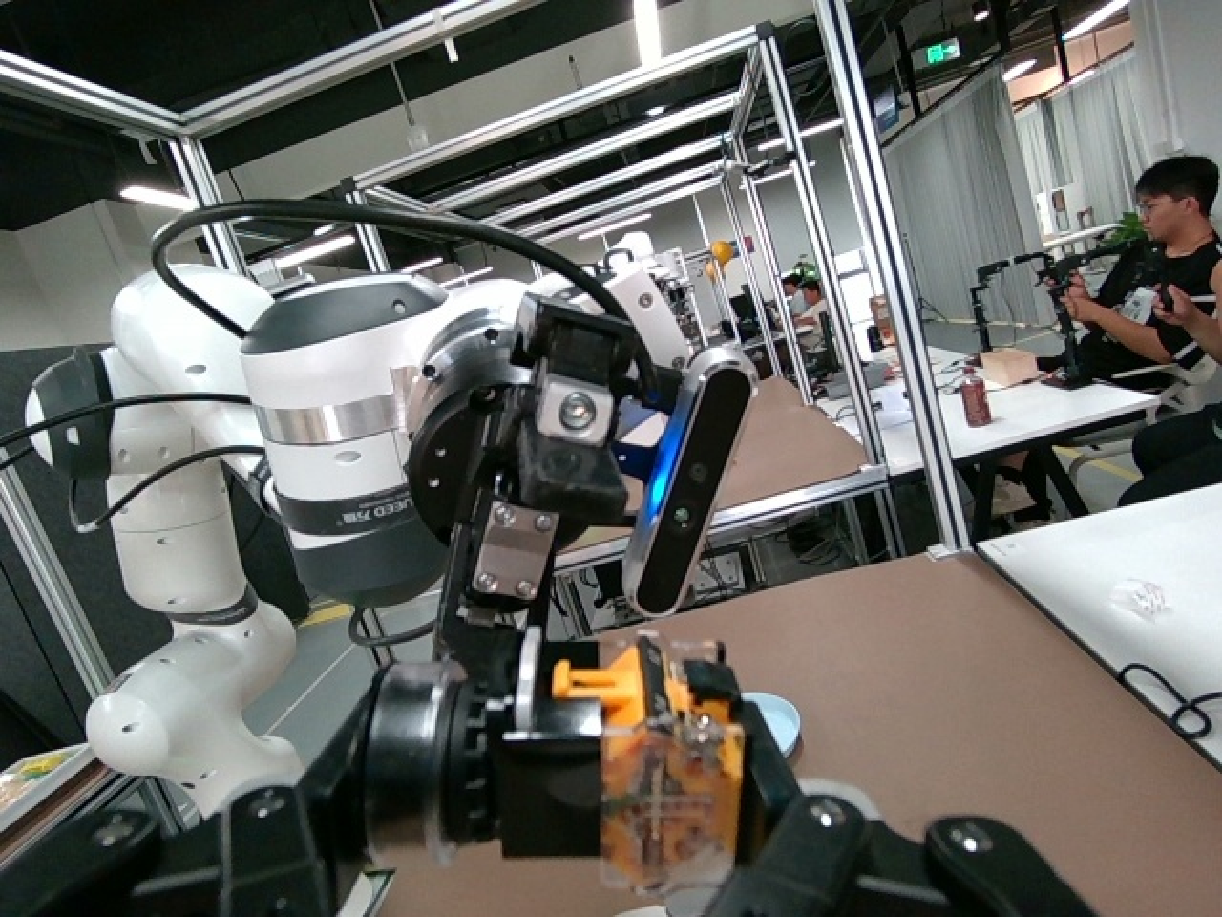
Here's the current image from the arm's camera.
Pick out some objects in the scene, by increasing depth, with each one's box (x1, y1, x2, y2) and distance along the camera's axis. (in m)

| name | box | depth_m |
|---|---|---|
| brown bottle | [960, 367, 991, 428] | 2.199 |
| cardboard box | [980, 348, 1041, 388] | 2.562 |

